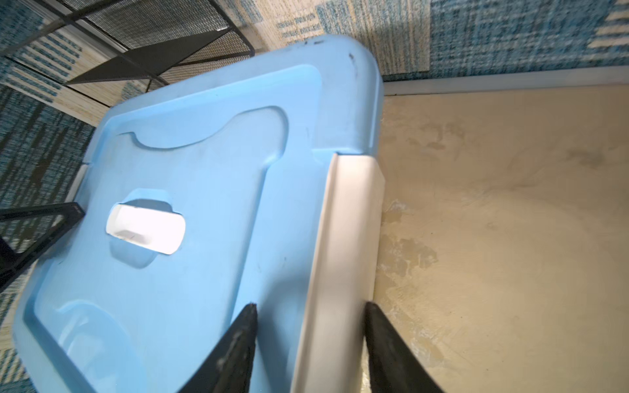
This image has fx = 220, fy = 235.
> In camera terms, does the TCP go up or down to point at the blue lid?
up
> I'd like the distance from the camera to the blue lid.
145 mm
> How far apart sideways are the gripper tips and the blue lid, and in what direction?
60 mm left
